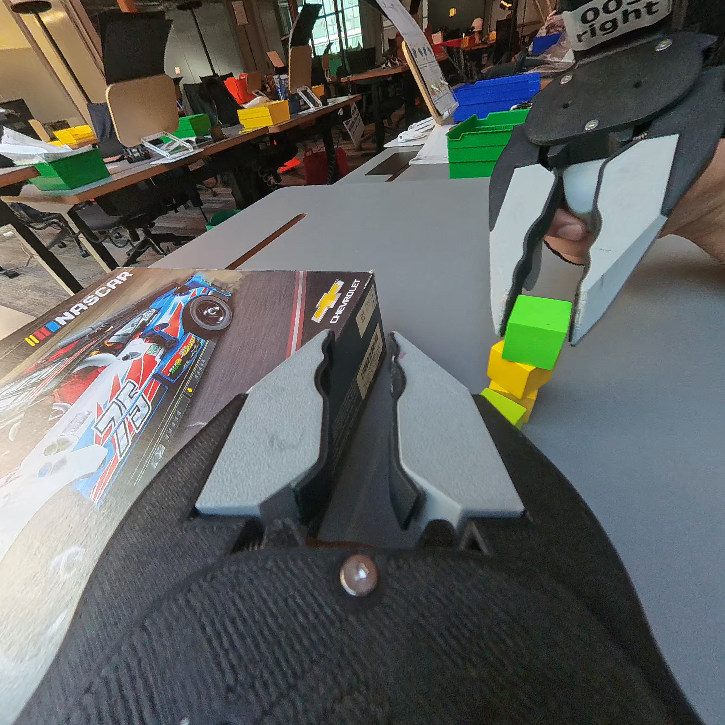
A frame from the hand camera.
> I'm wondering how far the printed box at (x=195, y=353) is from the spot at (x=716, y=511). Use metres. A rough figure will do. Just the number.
0.28
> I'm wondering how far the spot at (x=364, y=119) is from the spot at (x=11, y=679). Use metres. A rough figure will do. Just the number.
5.19
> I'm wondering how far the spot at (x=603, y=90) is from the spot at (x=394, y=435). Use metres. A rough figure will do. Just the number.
0.21
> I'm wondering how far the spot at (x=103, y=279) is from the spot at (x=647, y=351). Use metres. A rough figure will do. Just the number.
0.45
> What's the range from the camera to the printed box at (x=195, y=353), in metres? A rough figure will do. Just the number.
0.18
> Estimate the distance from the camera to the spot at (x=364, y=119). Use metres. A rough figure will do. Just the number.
4.06
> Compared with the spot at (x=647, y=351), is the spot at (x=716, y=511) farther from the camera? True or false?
false
